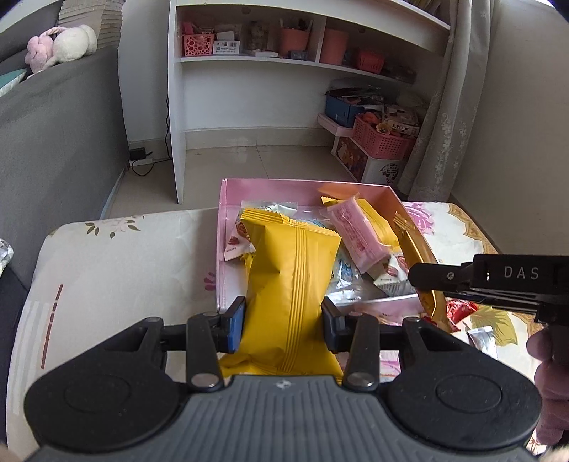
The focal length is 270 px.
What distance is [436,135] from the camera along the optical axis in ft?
2.318

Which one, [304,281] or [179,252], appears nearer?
[304,281]

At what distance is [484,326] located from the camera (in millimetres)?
256

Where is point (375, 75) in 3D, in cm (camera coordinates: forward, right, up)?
(84.5, 36.4, 65.0)

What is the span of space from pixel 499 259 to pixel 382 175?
98.1cm

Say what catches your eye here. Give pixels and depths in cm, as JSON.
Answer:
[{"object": "yellow snack pouch", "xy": [290, 284], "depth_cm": 13.3}]

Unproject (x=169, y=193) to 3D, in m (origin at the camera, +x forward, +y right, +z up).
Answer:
(0.850, -0.390, 0.165)

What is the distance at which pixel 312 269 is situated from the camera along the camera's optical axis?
141mm

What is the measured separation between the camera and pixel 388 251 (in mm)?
264

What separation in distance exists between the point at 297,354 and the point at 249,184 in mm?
263

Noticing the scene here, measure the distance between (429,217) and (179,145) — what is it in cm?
74.0

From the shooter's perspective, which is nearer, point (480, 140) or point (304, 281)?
point (304, 281)

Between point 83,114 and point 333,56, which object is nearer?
point 83,114

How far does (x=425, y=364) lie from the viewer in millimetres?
61

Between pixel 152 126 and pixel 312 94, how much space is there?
2.296 feet

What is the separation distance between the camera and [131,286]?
0.826 ft

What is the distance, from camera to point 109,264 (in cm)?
26.4

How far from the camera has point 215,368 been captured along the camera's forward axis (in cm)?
6.6
